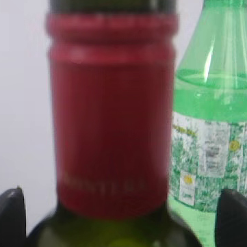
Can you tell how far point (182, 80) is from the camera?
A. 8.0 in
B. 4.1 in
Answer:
A.
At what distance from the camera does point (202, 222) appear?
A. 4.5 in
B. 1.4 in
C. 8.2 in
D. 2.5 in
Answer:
C.
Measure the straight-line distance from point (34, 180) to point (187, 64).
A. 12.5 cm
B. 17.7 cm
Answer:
B.
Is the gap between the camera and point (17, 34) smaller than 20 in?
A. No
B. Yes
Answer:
B.
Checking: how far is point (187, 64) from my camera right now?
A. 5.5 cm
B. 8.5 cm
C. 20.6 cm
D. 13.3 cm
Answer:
C.
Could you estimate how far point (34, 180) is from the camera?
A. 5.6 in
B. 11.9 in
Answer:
B.
